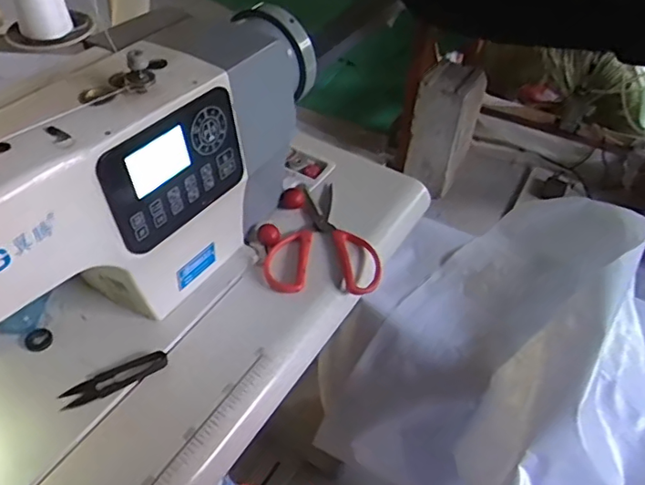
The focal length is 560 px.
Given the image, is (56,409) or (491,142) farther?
(491,142)

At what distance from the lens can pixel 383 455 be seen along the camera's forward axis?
3.245 feet

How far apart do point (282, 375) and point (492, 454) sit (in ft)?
1.077

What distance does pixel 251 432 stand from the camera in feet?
1.733

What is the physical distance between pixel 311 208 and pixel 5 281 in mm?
382

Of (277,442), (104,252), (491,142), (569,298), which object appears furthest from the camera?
(491,142)

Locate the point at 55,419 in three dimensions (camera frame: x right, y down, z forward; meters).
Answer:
(-0.242, 0.160, 0.508)

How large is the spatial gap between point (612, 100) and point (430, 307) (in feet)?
4.281

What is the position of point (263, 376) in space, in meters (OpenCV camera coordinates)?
(-0.057, 0.130, 0.547)

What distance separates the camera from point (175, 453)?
1.622 feet

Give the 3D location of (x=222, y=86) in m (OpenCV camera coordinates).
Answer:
(-0.092, -0.143, 0.516)

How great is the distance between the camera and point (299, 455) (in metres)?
1.228

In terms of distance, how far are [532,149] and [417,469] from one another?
1306 millimetres

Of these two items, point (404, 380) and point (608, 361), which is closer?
point (608, 361)

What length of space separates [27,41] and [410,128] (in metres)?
1.186

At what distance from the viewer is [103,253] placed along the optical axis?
470mm

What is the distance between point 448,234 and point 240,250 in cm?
46.1

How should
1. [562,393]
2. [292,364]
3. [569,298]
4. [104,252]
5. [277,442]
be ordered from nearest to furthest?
[104,252]
[292,364]
[562,393]
[569,298]
[277,442]

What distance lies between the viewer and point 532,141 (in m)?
1.880

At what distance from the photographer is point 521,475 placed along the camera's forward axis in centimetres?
68.7

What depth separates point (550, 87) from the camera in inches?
78.12

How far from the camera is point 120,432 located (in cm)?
49.6

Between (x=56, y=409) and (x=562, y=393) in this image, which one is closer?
(x=56, y=409)
